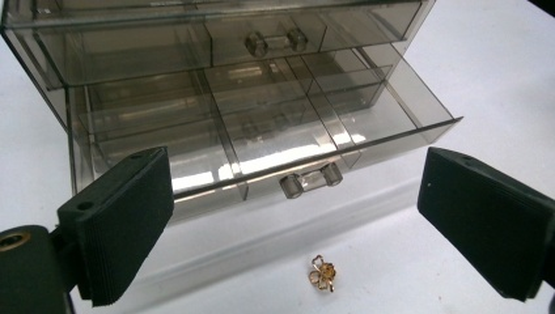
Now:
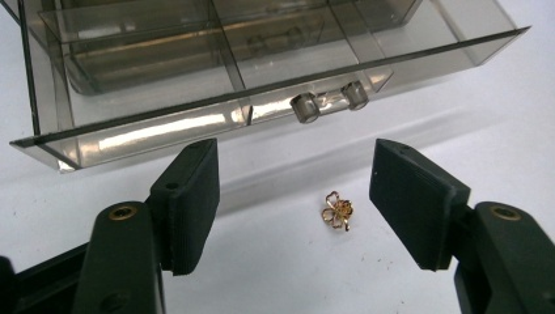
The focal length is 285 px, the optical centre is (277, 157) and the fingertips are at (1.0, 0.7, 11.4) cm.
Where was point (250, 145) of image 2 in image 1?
[244, 215]
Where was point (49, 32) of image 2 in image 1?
[82, 127]
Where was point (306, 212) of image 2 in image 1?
[295, 275]
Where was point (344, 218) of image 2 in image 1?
[328, 280]
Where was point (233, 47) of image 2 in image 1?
[229, 130]
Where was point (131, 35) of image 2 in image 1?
[145, 123]
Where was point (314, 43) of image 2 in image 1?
[296, 124]
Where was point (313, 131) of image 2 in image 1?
[299, 201]
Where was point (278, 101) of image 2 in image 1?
[268, 182]
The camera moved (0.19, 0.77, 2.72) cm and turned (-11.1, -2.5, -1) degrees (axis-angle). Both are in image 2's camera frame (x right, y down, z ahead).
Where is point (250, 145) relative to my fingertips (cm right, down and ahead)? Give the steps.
Same point in image 1: (244, 215)
Lens distortion: small, but there's too little parallax to triangulate reliably
Depth ≈ 16.7 cm
Right of the camera = (x − centre x) × depth / focal length = (250 − 277) × 16.7 / 285 = -1.6 cm
Down from the camera = (y − centre y) × depth / focal length = (145 − 157) × 16.7 / 285 = -0.7 cm
Offset = (right, down, depth) − fingertips = (-1.6, -0.7, 16.7) − (1.0, 0.7, 11.4) = (-2.6, -1.4, 5.3) cm
Would closing now pinch that exact spot? no
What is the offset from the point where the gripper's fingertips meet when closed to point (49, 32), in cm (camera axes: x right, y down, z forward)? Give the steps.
Same point in image 1: (82, 127)
Lens distortion: small
Corrected for the turn = (82, 127) rotated by (11.1, 2.5, 1) degrees = (93, 68)
Shift in x = 93 − 49 = 44 px
Pixels from centre = 93 − 277 = -184 px
Depth = (focal length × move right − pixels from centre × move ahead) / shift = (285 × 0.19 − (-184) × 2.72) / 44 = (54.15 − (-500.48)) / 44 = 554.63 / 44 = 12.6 cm
Right of the camera = (x − centre x) × depth / focal length = (49 − 277) × 12.6 / 285 = -10.1 cm
Down from the camera = (y − centre y) × depth / focal length = (32 − 157) × 12.6 / 285 = -5.5 cm
Offset = (right, down, depth) − fingertips = (-10.1, -5.5, 12.6) − (1.0, 0.7, 11.4) = (-11.1, -6.2, 1.2) cm
Would closing now pinch that exact spot? no
